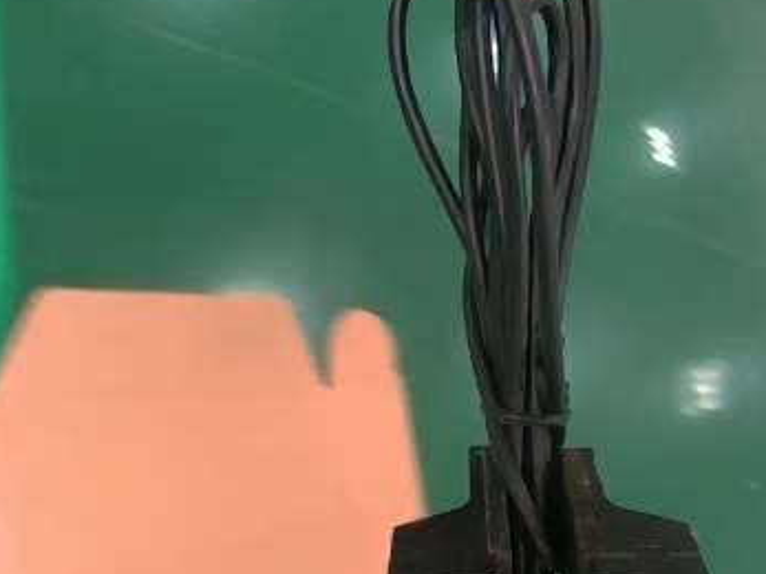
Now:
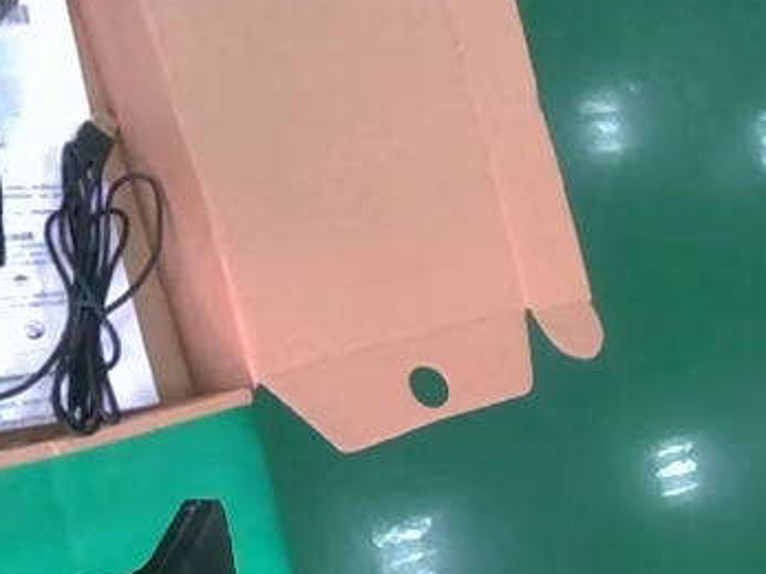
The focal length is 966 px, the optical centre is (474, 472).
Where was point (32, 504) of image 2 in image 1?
out of view
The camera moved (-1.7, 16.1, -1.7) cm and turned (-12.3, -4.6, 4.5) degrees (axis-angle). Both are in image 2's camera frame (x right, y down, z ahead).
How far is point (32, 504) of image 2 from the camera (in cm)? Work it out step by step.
Match in image 1: out of view, so can't triangulate
Estimated depth: about 42.5 cm
